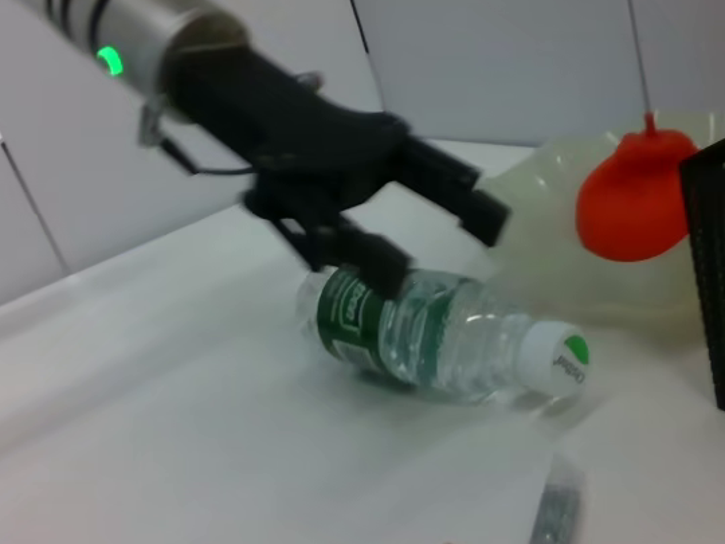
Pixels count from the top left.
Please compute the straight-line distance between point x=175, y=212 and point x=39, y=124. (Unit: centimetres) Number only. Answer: 15.9
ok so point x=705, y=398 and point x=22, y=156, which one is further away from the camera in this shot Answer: point x=22, y=156
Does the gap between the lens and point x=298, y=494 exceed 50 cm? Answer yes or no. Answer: no
